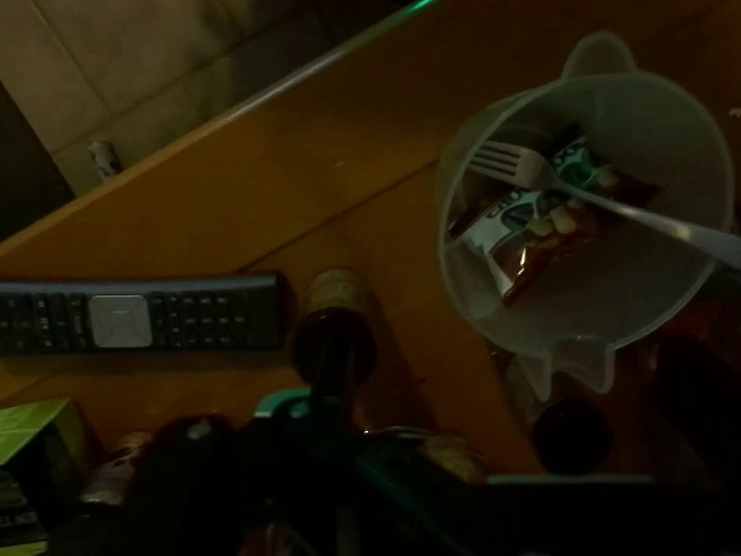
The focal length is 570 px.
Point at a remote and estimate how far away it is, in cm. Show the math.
Pixel: (121, 316)
Endpoints: (119, 282), (120, 350)
Span in pixels = √((120 − 119)² + (350 − 282)²) = 68 px
True span ≈ 4.3 cm
Distance = focal length × true span / span in pixels = 570 × 4.3 / 68 = 36.0 cm
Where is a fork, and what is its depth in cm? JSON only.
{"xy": [646, 216], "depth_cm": 27.2}
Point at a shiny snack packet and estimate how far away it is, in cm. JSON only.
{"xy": [521, 239], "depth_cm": 32.2}
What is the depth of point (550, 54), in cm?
34.9
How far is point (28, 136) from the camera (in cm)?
114.2
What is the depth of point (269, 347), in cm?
36.9
